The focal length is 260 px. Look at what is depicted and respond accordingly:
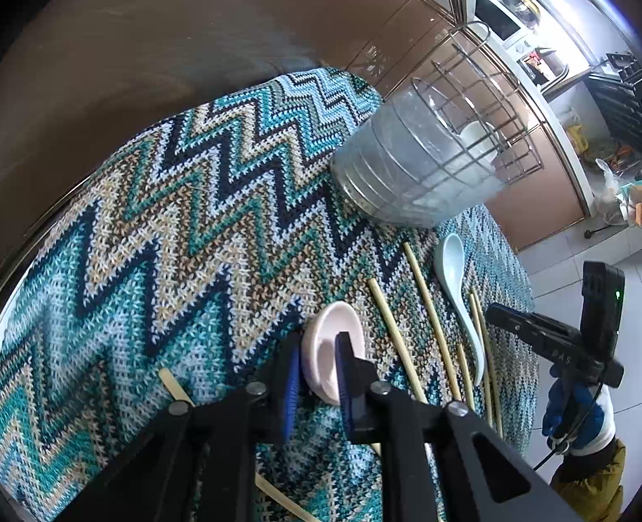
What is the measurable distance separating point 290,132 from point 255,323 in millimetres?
146

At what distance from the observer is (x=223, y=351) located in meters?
0.104

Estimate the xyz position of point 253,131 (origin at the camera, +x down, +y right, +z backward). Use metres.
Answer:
(-0.093, -0.048, -0.162)

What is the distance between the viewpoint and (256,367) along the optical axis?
108 mm

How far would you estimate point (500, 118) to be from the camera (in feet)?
2.114

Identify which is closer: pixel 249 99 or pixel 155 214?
pixel 155 214

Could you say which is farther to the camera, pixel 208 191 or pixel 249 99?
pixel 249 99

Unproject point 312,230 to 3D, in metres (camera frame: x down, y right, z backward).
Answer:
(-0.019, -0.005, -0.156)

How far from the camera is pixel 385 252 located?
18.6 centimetres

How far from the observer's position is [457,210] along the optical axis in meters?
0.196

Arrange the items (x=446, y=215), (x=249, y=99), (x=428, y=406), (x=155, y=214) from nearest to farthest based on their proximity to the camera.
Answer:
(x=428, y=406), (x=155, y=214), (x=249, y=99), (x=446, y=215)

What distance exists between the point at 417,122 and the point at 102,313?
184mm

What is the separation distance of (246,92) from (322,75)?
0.139m

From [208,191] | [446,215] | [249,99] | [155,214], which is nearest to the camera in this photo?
[155,214]

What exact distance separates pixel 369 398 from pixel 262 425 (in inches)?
1.39

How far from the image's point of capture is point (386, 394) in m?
0.073

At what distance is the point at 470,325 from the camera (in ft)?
0.655

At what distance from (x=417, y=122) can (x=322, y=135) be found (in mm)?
104

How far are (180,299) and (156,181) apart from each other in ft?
0.214

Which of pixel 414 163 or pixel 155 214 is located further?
pixel 414 163

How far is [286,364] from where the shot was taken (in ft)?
0.303

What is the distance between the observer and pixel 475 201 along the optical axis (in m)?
0.184

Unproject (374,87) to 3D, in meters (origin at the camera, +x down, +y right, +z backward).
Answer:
(-0.483, 0.148, -0.579)
